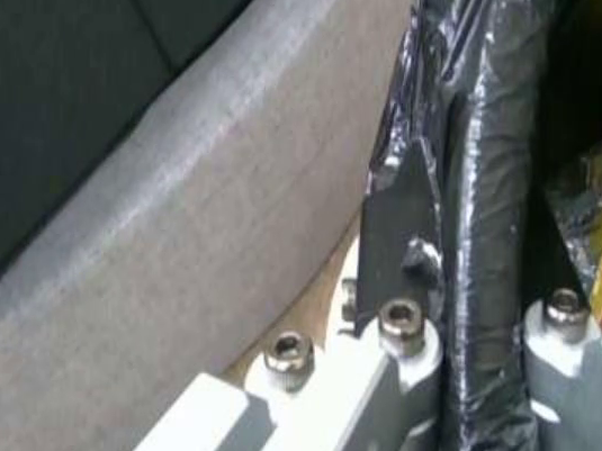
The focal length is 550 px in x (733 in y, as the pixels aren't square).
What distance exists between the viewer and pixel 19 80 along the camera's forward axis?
0.280m

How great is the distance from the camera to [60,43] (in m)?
0.287

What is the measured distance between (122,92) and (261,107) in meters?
0.081

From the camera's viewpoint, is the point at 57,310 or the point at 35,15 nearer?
the point at 35,15

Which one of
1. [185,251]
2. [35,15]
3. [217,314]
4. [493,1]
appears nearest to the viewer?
[493,1]

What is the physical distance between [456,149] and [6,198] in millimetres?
263

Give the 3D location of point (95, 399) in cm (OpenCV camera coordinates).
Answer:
(-13.5, 8.7, 38.5)

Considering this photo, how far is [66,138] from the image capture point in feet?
1.013

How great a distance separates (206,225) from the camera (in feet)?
1.193

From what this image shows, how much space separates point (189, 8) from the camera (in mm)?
332

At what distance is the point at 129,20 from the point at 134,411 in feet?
0.702

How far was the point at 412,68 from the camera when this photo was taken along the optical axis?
133mm

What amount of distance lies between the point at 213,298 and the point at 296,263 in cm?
7.4

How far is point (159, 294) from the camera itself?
36.8 centimetres

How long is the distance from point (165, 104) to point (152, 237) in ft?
0.202

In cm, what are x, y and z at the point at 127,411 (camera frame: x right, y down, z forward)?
(-12.1, 9.9, 40.9)

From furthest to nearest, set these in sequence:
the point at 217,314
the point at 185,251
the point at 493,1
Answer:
the point at 217,314
the point at 185,251
the point at 493,1

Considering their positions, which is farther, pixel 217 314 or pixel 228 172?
pixel 217 314

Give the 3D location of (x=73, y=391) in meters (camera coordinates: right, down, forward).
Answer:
(-0.143, 0.079, 0.370)

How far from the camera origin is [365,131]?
447 millimetres

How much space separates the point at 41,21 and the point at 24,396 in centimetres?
17.2

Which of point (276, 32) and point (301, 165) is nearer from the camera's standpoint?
point (276, 32)

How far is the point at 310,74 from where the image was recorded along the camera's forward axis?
366 mm
